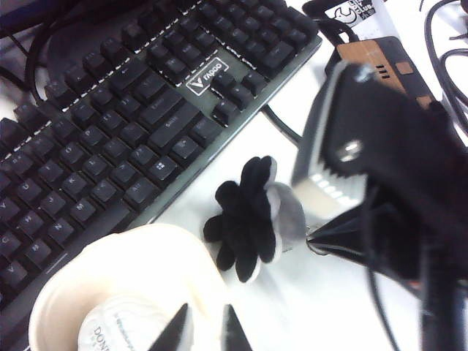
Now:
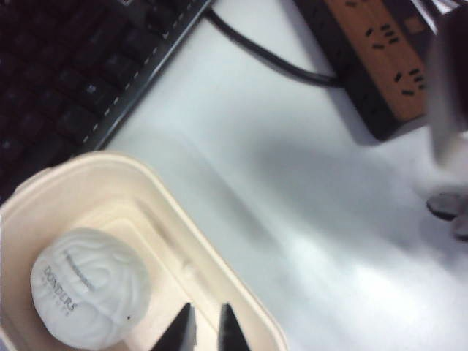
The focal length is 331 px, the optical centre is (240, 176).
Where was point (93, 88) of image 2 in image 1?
[162, 166]
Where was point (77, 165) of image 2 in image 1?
[140, 234]
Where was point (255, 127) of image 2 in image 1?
hidden
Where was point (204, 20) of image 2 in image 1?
[260, 113]
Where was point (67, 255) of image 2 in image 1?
[118, 319]
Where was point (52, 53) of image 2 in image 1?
[132, 131]
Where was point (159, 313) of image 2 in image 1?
out of view
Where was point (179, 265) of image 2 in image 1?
[210, 340]
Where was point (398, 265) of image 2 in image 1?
out of view
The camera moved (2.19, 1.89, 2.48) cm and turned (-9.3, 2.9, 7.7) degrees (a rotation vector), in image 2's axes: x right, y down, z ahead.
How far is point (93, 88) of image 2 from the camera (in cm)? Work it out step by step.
Match in image 1: (162, 166)
Lens distortion: small
With the camera's turn undone = (162, 166) rotated by (9.3, -2.9, -7.7) degrees = (138, 123)
Parallax in x = 138 - 93 = 45 px
Pixels from centre = 138 - 240 = -102 px
Depth = (focal length * move right - pixels from centre * move ahead) / parallax = (331 * 2.19 - (-102) * 2.48) / 45 = (724.89 - (-252.96)) / 45 = 977.85 / 45 = 21.7 cm
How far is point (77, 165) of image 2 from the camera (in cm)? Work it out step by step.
Match in image 1: (140, 234)
Lens distortion: small
With the camera's turn undone = (140, 234) rotated by (9.3, -2.9, -7.7) degrees = (129, 194)
Parallax in x = 129 - 77 = 52 px
Pixels from centre = 129 - 240 = -111 px
Depth = (focal length * move right - pixels from centre * move ahead) / parallax = (331 * 2.19 - (-111) * 2.48) / 52 = (724.89 - (-275.28)) / 52 = 1000.17 / 52 = 19.2 cm
